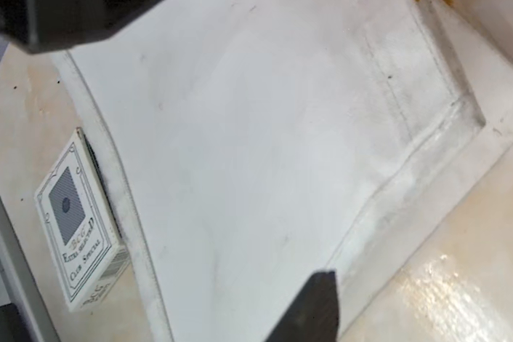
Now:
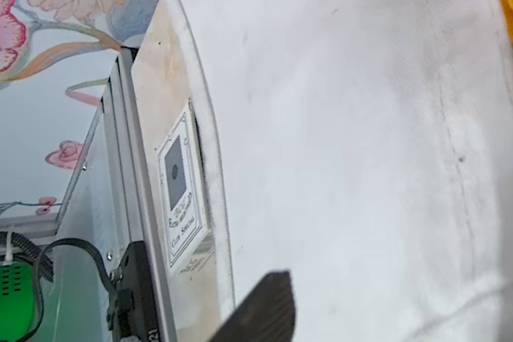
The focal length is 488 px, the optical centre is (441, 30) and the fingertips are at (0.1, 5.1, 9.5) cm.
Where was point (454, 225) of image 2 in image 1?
[391, 118]
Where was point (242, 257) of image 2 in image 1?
[166, 258]
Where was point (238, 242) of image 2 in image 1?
[159, 245]
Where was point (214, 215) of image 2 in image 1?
[126, 230]
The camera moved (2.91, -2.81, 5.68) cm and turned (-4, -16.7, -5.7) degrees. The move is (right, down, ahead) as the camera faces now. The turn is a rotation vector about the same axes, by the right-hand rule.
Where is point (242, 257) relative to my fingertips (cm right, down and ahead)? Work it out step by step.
Same point in image 1: (166, 258)
Lens distortion: small
Without the rotation = (166, 258) rotated by (4, 16.7, 5.7) degrees = (319, 177)
Shift in y = 177 - 257 = -80 px
Pixels from centre = 177 - 30 = 147 px
Depth = (focal length * move down - pixels from centre * move ahead) / shift = (488 * (-2.81) - 147 * 5.68) / (-80) = (-1371.28 - 834.96) / (-80) = -2206.24 / (-80) = 27.6 cm
Right of the camera: about -11.2 cm
Down from the camera: about 12.0 cm
Offset = (right, down, depth) - fingertips = (-11.2, 12.0, 27.6) - (0.1, 5.1, 9.5) = (-11.3, 6.9, 18.1) cm
Between the fingers? no
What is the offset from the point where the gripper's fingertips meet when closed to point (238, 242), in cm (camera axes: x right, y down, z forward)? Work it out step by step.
Same point in image 1: (159, 245)
Lens distortion: small
Without the rotation = (159, 245) rotated by (4, 16.7, 5.7) degrees = (315, 165)
Shift in x = 315 - 238 = 77 px
Pixels from centre = 315 - 441 = -126 px
Depth = (focal length * move right - pixels from centre * move ahead) / shift = (488 * 2.91 - (-126) * 5.68) / 77 = (1420.08 - (-715.68)) / 77 = 2135.76 / 77 = 27.7 cm
Right of the camera: about -11.6 cm
Down from the camera: about 11.3 cm
Offset = (right, down, depth) - fingertips = (-11.6, 11.3, 27.7) - (0.1, 5.1, 9.5) = (-11.7, 6.2, 18.2) cm
Between the fingers? no
